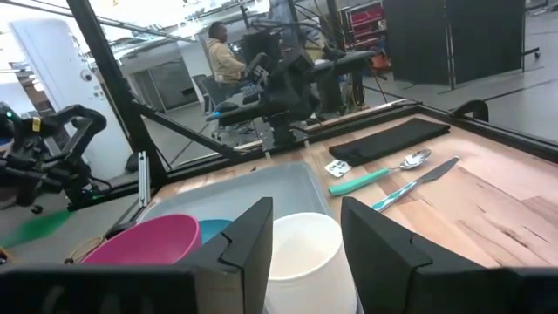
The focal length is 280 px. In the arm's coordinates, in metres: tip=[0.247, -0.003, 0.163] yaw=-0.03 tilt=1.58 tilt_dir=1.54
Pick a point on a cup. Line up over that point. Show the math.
Cup: pixel (310, 283)
Where the gripper would land: below the image
Gap right in the image ≈ -0.012 m
Gap up in the image ≈ 0.072 m
Image right, in the arm's axes = (cos(yaw), sin(yaw)) = (cos(-0.03), sin(-0.03)) = (1.000, -0.030)
Image up, in the arm's axes = (-sin(yaw), cos(yaw)) = (0.030, 1.000)
Move = gap right · image right + gap up · image up = -0.012 · (1.000, -0.030) + 0.072 · (0.030, 1.000) = (-0.010, 0.072) m
Goal = tip + move = (0.247, -0.003) + (-0.010, 0.072) = (0.237, 0.069) m
Length of the move = √((-0.010)² + 0.072²) = 0.073 m
Lined up before the move (within 0.02 m)? 0.073 ≥ 0.02, so no
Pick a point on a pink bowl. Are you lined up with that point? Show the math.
Pink bowl: pixel (159, 240)
Where the gripper would land: below the image
Gap right in the image ≈ -0.206 m
Gap up in the image ≈ 0.217 m
Image right, in the arm's axes = (cos(yaw), sin(yaw)) = (cos(-0.03), sin(-0.03)) = (1.000, -0.030)
Image up, in the arm's axes = (-sin(yaw), cos(yaw)) = (0.030, 1.000)
Move = gap right · image right + gap up · image up = -0.206 · (1.000, -0.030) + 0.217 · (0.030, 1.000) = (-0.199, 0.223) m
Goal = tip + move = (0.247, -0.003) + (-0.199, 0.223) = (0.048, 0.220) m
Length of the move = √((-0.199)² + 0.223²) = 0.299 m
Lined up (within 0.02 m)? 0.299 ≥ 0.02, so no
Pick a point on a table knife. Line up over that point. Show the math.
Table knife: pixel (432, 175)
Where the gripper would land: below the image
Gap right in the image ≈ 0.202 m
Gap up in the image ≈ 0.322 m
Image right, in the arm's axes = (cos(yaw), sin(yaw)) = (cos(-0.03), sin(-0.03)) = (1.000, -0.030)
Image up, in the arm's axes = (-sin(yaw), cos(yaw)) = (0.030, 1.000)
Move = gap right · image right + gap up · image up = 0.202 · (1.000, -0.030) + 0.322 · (0.030, 1.000) = (0.212, 0.316) m
Goal = tip + move = (0.247, -0.003) + (0.212, 0.316) = (0.459, 0.313) m
Length of the move = √(0.212² + 0.316²) = 0.381 m
Lined up before the move (within 0.02 m)? 0.381 ≥ 0.02, so no
